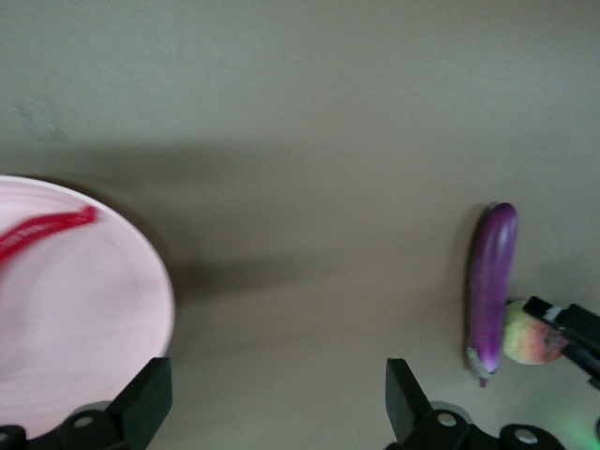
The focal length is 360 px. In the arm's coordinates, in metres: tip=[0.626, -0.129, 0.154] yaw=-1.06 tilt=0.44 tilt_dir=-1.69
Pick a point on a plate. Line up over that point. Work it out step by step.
Plate: at (103, 319)
Where the gripper would land: (222, 244)
Error right in the picture ≈ -0.099 m
Error up in the picture ≈ -0.044 m
Picture right, in the arm's axes = (cos(yaw), sin(yaw)) = (cos(-1.06), sin(-1.06)) = (0.489, -0.872)
Picture up, in the arm's axes = (-sin(yaw), cos(yaw)) = (0.872, 0.489)
Move = error right · picture right + error up · picture up = -0.099 · (0.489, -0.872) + (-0.044) · (0.872, 0.489) = (-0.087, 0.065) m
Target = tip + move = (0.626, -0.129) + (-0.087, 0.065) = (0.539, -0.064) m
Length of the move = √((-0.087)² + 0.065²) = 0.109 m
Already lined up (within 0.02 m)? 0.109 ≥ 0.02, so no
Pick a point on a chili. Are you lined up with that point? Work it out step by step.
Chili: at (47, 232)
Where the gripper would land: (222, 244)
Error right in the picture ≈ -0.121 m
Error up in the picture ≈ 0.031 m
Picture right, in the arm's axes = (cos(yaw), sin(yaw)) = (cos(-1.06), sin(-1.06)) = (0.489, -0.872)
Picture up, in the arm's axes = (-sin(yaw), cos(yaw)) = (0.872, 0.489)
Move = error right · picture right + error up · picture up = -0.121 · (0.489, -0.872) + 0.031 · (0.872, 0.489) = (-0.032, 0.121) m
Target = tip + move = (0.626, -0.129) + (-0.032, 0.121) = (0.594, -0.008) m
Length of the move = √((-0.032)² + 0.121²) = 0.125 m
Lined up (within 0.02 m)? 0.125 ≥ 0.02, so no
